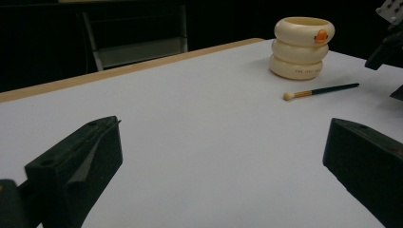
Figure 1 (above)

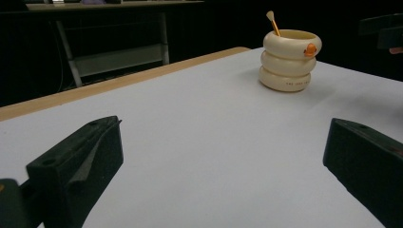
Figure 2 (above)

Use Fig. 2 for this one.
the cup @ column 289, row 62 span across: 9.9 centimetres.
